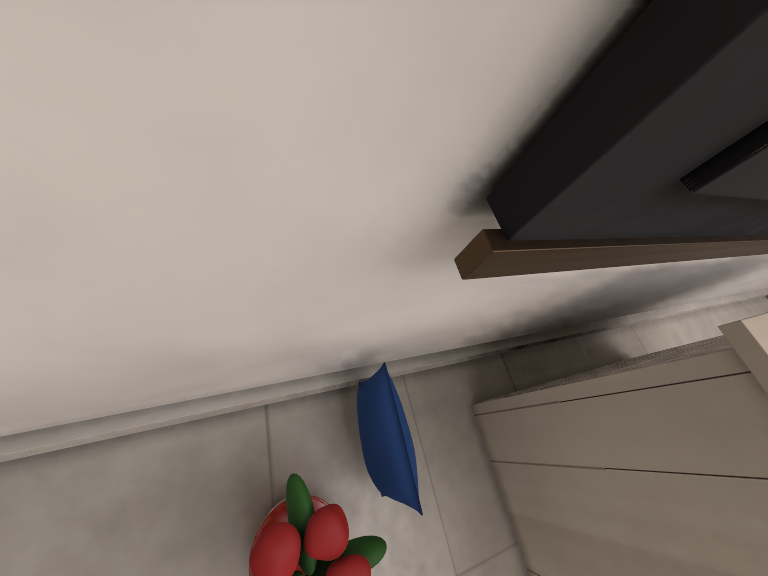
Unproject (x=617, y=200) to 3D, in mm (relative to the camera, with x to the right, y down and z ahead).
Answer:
(190, -71, 236)

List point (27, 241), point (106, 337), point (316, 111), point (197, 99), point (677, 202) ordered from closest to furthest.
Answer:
point (197, 99) → point (316, 111) → point (27, 241) → point (677, 202) → point (106, 337)

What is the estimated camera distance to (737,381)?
1.617 feet

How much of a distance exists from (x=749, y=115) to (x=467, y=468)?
1.158 meters

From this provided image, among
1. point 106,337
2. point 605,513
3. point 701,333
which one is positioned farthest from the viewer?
point 701,333

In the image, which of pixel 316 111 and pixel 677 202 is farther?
pixel 677 202

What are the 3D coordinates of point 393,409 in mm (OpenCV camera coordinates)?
(24, 302, 722)

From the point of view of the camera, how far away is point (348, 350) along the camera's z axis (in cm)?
72.6

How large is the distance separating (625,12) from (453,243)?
0.226m

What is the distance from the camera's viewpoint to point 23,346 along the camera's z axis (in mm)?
329

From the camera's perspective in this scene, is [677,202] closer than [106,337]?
Yes

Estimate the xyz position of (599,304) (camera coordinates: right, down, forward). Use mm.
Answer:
(766, 59, 1031)

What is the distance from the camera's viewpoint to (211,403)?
2.625 ft

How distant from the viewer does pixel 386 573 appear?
33.19 inches

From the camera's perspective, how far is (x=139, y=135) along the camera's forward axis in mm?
160

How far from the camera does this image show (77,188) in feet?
0.585

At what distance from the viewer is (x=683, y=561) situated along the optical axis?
1.901 feet

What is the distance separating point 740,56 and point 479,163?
0.456 ft

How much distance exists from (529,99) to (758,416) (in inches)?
26.53

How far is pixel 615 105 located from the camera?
0.560ft

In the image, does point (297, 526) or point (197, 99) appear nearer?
point (197, 99)

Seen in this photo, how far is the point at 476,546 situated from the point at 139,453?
1.058 m

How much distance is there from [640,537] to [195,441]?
1.144 metres
